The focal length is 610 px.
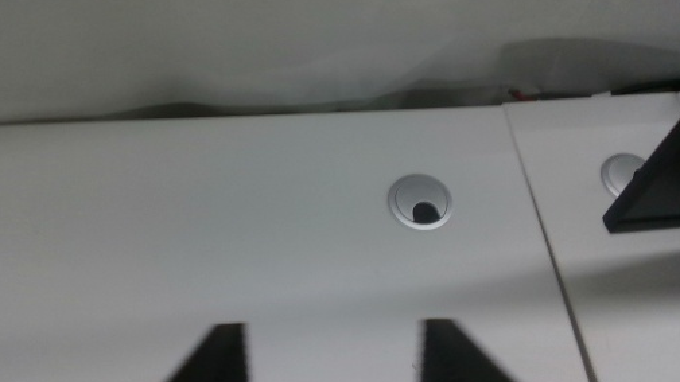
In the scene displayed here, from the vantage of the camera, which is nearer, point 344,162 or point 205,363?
point 205,363

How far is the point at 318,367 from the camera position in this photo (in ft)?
1.487

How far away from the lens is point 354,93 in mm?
612

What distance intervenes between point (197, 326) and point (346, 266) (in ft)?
0.423

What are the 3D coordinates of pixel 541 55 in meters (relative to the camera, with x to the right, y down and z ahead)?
(0.205, -0.138, 0.637)

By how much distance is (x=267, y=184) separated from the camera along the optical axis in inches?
20.98

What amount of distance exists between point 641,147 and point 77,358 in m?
0.539

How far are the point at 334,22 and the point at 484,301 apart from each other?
26.3 cm

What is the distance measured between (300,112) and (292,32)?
0.374 feet

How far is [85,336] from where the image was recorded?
1.461ft

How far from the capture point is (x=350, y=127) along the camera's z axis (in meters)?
0.575

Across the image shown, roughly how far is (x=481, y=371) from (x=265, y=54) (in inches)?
18.54

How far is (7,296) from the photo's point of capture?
0.453 meters

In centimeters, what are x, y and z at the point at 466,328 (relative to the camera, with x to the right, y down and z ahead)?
(10.0, 10.9, 48.4)

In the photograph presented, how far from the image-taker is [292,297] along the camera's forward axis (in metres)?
0.481

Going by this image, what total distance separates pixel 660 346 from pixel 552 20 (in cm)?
30.5

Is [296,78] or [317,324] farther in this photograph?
[296,78]

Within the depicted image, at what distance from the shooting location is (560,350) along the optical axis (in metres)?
0.485

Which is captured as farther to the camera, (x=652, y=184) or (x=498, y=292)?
(x=498, y=292)

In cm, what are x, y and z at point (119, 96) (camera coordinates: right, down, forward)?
(-19.5, -8.4, 53.1)

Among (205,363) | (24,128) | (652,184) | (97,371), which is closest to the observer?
(205,363)

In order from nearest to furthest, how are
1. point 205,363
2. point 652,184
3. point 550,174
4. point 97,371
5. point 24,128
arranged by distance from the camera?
point 205,363 < point 652,184 < point 97,371 < point 24,128 < point 550,174

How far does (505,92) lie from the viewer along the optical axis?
0.671 metres
